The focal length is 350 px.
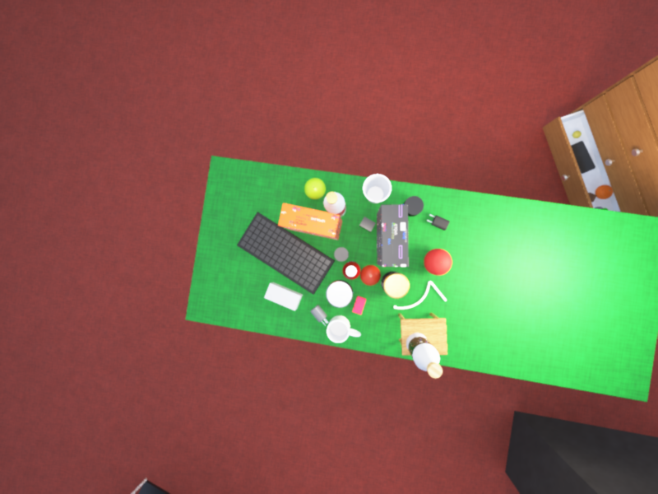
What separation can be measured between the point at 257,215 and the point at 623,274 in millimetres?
1150

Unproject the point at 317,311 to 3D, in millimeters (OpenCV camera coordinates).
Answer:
(-38, 203, 1116)

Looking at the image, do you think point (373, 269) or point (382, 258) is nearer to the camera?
point (382, 258)

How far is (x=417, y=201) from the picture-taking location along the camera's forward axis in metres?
1.08

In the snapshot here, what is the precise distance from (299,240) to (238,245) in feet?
0.67

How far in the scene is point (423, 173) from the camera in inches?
69.20

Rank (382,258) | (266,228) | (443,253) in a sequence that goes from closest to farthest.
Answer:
(382,258) < (443,253) < (266,228)

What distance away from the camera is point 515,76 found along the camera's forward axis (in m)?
1.73

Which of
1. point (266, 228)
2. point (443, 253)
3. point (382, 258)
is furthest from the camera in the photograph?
point (266, 228)

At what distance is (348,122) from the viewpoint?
1792 millimetres

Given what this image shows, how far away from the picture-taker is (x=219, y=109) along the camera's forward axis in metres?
1.85

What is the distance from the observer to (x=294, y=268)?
114.2 cm

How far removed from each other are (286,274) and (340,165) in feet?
2.76

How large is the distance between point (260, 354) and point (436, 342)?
1.08 meters

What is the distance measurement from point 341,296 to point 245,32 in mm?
1543

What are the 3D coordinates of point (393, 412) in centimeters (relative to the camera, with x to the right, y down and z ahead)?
(31.8, 81.7, 174.6)

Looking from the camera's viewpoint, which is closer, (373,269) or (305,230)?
(305,230)

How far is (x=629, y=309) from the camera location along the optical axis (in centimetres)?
107.6

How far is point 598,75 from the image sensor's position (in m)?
1.70

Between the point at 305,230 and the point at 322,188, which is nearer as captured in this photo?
the point at 305,230

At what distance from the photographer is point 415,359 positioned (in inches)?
33.35

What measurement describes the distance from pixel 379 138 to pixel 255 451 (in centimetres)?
170.0

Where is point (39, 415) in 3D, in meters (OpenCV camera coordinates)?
(-1.549, 0.899, 1.892)
